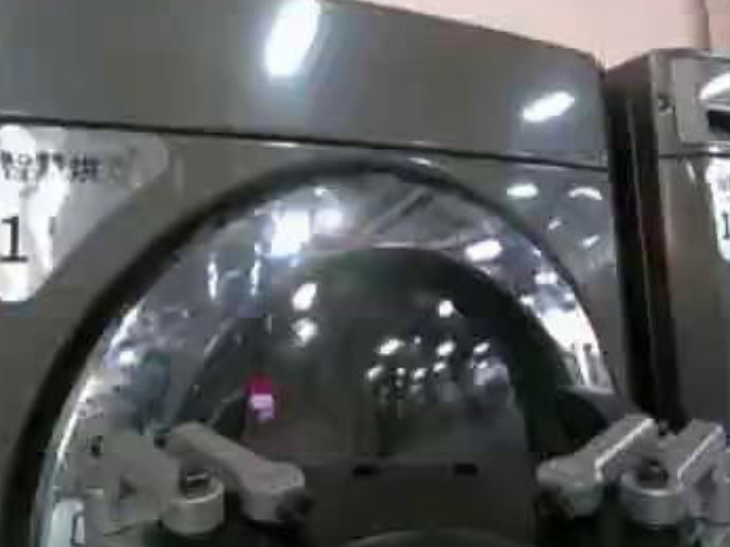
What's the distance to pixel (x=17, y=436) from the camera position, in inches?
18.6 inches.

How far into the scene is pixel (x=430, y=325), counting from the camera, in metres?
Close to 0.644 metres.

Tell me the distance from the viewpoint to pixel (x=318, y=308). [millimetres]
The camera is 596 millimetres from pixel (x=318, y=308).

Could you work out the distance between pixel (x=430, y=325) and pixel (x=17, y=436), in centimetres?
approx 34.6 centimetres

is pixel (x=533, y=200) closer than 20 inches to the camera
No.

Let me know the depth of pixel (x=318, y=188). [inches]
Pixel (x=318, y=188) sits about 23.0 inches away.

